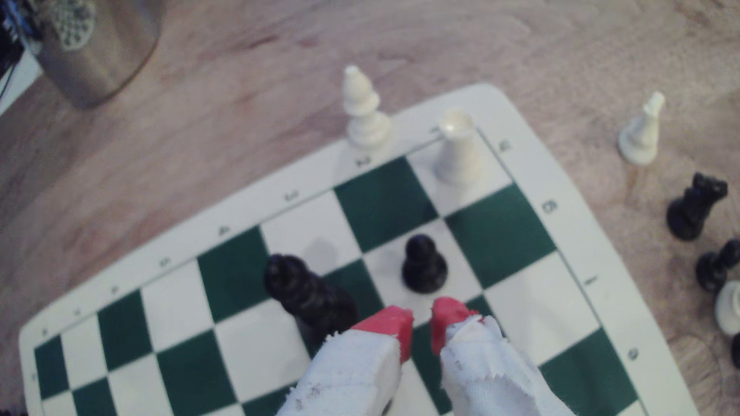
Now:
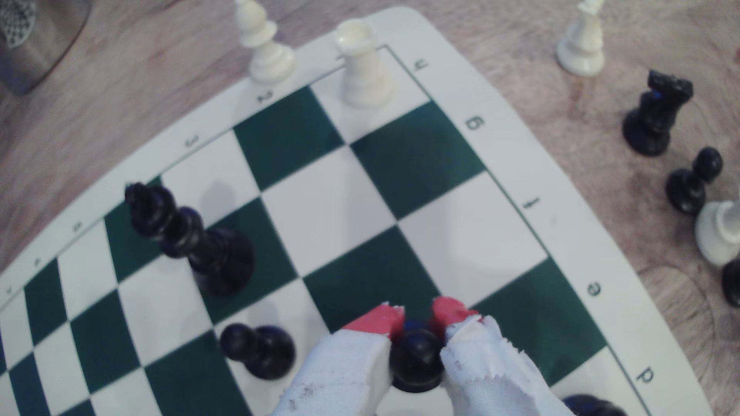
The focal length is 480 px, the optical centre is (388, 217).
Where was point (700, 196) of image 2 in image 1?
[722, 277]
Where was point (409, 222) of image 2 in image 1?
[493, 292]
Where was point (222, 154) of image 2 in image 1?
[323, 213]
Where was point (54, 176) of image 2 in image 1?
[132, 206]
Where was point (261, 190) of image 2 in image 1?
[363, 252]
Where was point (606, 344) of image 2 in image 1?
[637, 398]
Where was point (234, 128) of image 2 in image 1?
[334, 189]
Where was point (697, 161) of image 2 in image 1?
[723, 250]
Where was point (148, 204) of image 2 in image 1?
[284, 272]
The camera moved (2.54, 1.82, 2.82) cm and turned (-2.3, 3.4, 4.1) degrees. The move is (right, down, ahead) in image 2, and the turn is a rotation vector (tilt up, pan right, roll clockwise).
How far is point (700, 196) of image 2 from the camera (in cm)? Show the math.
Same point in image 1: (722, 277)
Lens distortion: too large to triangulate
Depth: about 14.0 cm
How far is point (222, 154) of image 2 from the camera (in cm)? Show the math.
Same point in image 1: (323, 213)
Lens distortion: too large to triangulate
Depth: about 18.2 cm
